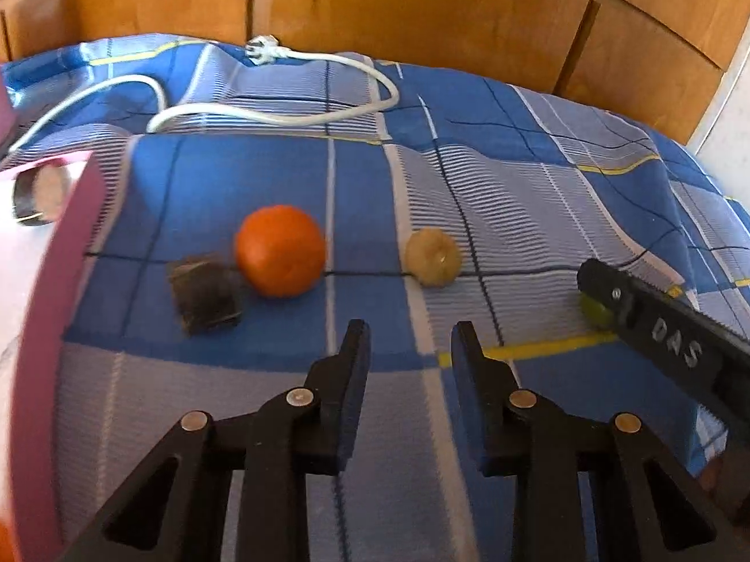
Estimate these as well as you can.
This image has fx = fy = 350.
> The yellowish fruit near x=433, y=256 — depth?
roughly 16.1 centimetres
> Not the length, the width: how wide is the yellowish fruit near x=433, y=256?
roughly 2.9 centimetres
